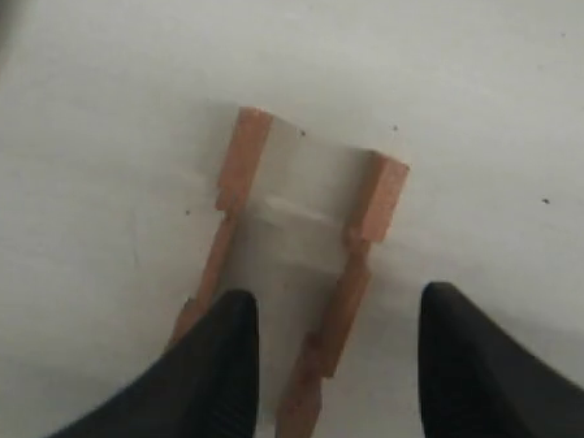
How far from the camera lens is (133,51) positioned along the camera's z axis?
6.10 inches

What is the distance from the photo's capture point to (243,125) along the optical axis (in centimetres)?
15.3

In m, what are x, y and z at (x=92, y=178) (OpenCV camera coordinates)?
(-0.049, -0.010, 0.160)

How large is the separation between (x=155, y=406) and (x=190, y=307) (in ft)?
0.287

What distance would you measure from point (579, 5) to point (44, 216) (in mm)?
141

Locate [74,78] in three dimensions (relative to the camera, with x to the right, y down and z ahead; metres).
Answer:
(-0.052, -0.034, 0.156)

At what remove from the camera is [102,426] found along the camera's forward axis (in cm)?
7.2

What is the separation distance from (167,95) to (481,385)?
0.106m

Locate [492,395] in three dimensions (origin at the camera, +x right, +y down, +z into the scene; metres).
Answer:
(0.024, 0.021, 0.078)

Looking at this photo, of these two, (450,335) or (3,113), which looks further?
(3,113)

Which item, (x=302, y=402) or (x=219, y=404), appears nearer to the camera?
(x=219, y=404)

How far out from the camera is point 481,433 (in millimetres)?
81

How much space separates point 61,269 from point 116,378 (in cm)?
3.1

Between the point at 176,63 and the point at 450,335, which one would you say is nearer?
the point at 450,335

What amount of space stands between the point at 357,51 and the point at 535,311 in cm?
8.1

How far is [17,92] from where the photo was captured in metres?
0.157

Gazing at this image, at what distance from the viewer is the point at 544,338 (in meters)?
0.168

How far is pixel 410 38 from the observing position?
155mm

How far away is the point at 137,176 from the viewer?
16.0 cm

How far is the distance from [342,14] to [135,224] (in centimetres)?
7.3

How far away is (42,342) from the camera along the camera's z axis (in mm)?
167
